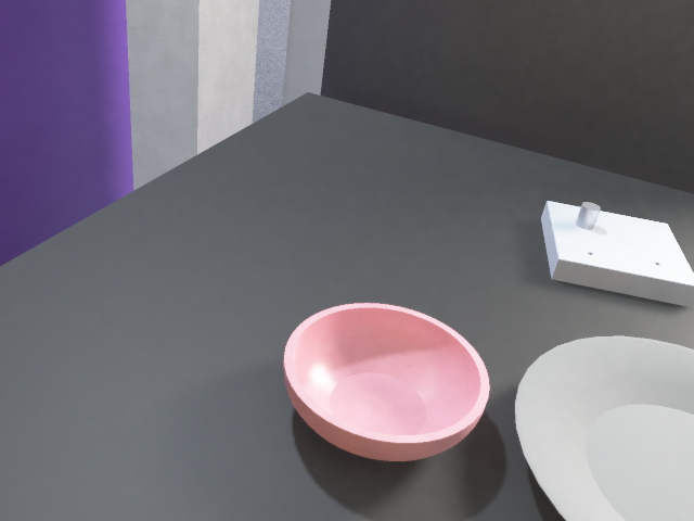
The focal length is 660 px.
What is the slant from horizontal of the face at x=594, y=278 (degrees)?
90 deg
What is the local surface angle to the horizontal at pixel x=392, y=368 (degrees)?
28 deg
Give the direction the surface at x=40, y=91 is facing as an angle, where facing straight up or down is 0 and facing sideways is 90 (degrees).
90 deg
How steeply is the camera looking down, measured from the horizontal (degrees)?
32 deg
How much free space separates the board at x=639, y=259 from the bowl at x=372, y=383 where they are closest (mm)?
149 mm
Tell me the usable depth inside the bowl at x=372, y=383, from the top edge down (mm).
29 mm
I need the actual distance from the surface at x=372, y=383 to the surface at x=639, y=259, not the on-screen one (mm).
248 mm
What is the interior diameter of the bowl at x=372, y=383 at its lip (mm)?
94 mm
